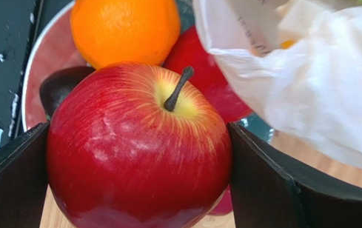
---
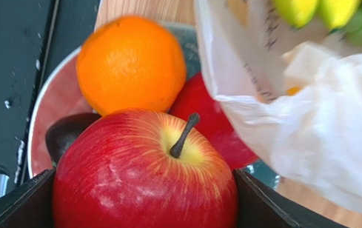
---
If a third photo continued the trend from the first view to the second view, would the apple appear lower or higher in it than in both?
Lower
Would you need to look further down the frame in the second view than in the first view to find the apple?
Yes
